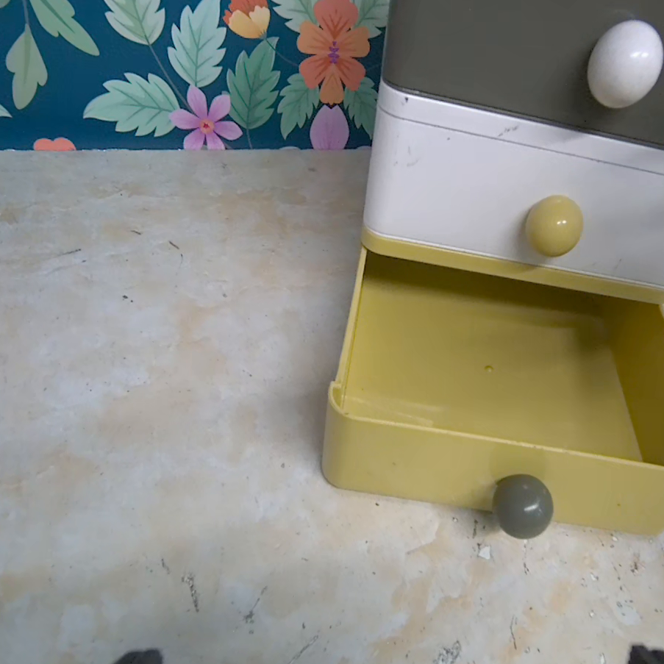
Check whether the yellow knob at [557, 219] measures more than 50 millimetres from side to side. No.
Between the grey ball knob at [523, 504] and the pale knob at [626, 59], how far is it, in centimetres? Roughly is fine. 18 centimetres.
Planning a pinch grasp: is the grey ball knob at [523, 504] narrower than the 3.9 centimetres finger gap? Yes.
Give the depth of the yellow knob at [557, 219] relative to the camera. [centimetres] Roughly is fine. 25 centimetres.
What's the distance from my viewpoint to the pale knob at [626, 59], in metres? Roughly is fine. 0.20 metres.
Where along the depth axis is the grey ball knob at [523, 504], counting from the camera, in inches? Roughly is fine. 9 inches.
